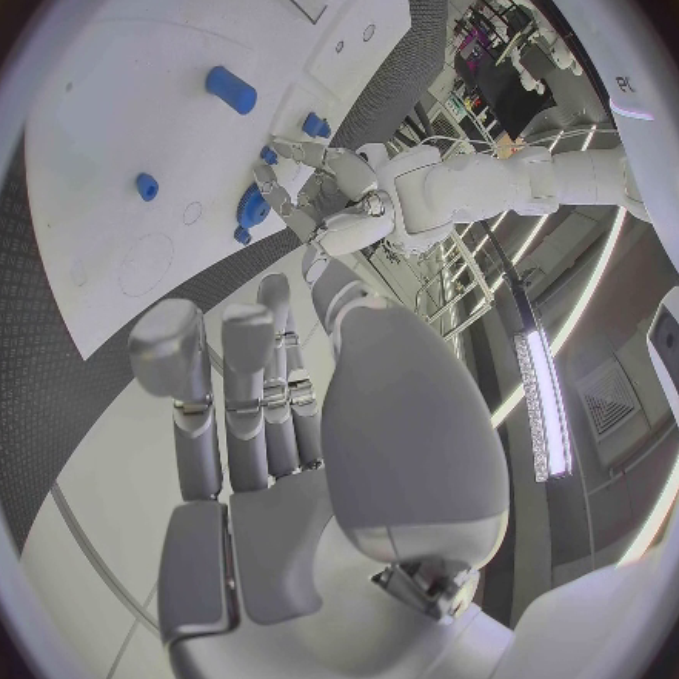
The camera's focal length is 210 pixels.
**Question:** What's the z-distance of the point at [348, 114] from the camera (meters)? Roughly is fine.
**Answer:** 0.28 meters

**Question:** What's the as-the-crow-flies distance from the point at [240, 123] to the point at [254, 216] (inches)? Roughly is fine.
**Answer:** 4 inches

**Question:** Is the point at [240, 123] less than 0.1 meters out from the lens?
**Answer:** no

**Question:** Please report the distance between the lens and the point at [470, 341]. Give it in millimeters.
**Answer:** 2339 millimeters

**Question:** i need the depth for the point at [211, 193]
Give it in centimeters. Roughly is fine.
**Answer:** 18 centimeters

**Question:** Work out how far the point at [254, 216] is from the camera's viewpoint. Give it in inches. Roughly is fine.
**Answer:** 10 inches

